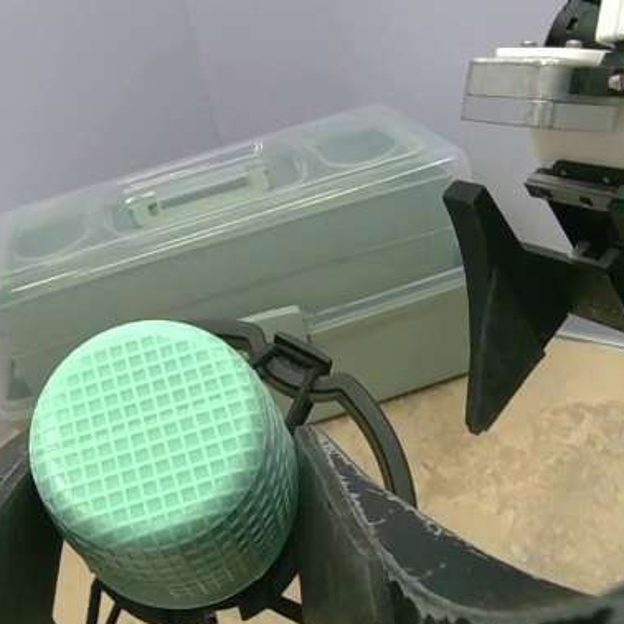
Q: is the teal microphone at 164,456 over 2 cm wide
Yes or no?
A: yes
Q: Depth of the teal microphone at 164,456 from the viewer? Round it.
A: Somewhere near 0.11 m.
